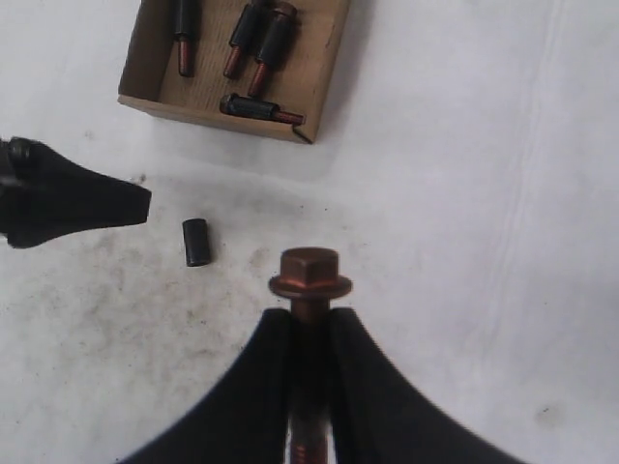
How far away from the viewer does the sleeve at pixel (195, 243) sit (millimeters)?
353
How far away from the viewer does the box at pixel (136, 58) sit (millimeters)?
379
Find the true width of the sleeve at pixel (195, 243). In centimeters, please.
1.8
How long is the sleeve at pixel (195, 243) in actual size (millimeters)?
37
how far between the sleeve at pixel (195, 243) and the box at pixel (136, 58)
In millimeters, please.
157
